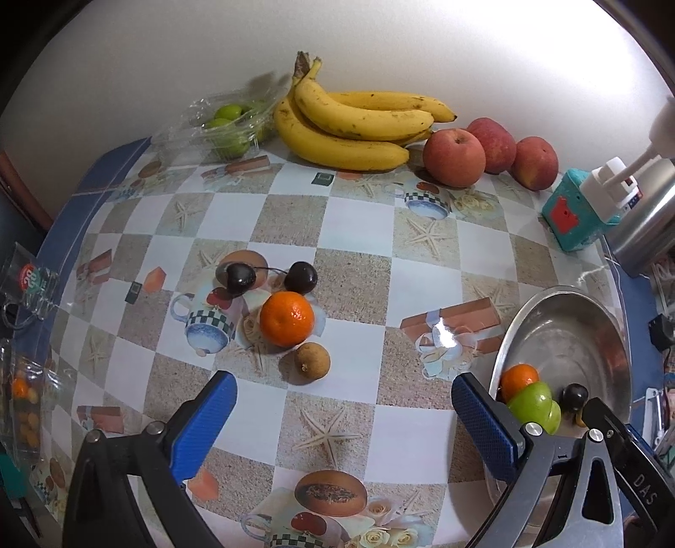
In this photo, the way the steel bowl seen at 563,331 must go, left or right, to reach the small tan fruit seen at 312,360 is left.
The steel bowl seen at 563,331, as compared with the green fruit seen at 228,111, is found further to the right in the image.
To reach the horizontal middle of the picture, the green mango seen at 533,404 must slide left.
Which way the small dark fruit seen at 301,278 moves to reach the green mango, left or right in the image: right.
